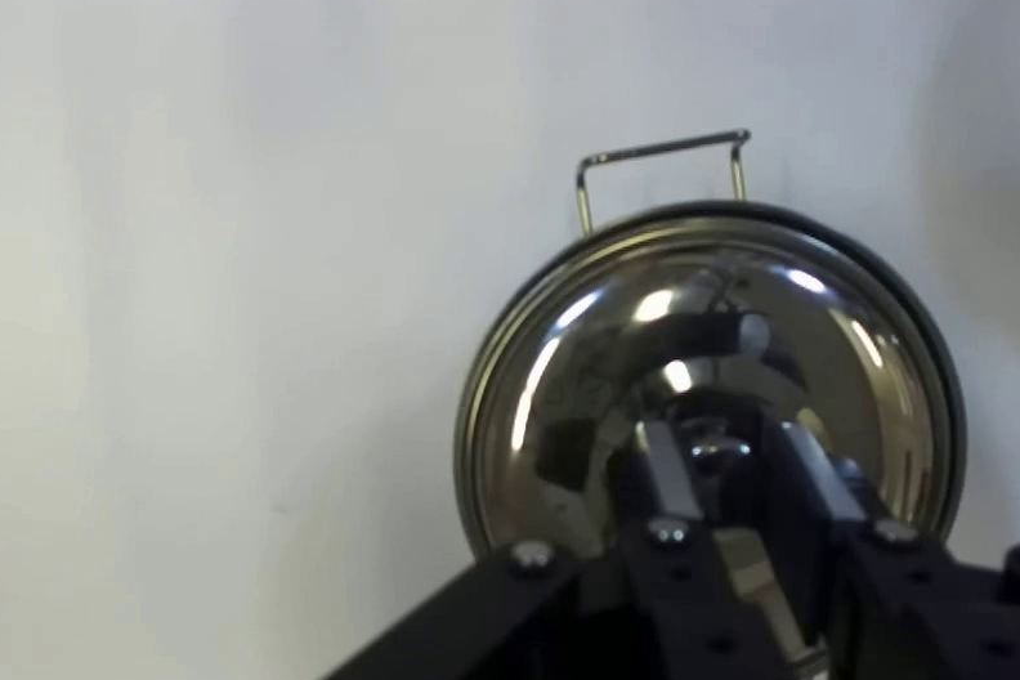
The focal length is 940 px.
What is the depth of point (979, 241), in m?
0.212
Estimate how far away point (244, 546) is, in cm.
22.7
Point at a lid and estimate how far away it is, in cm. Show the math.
Pixel: (721, 298)
Edges: (467, 387), (949, 362)
Span in the image = √((949 - 467)² + (387 - 362)²) = 483 px
Real span ≈ 9.3 cm
Distance = focal length × real span / span in the image = 940 × 9.3 / 483 = 18.1 cm
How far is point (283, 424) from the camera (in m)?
0.222
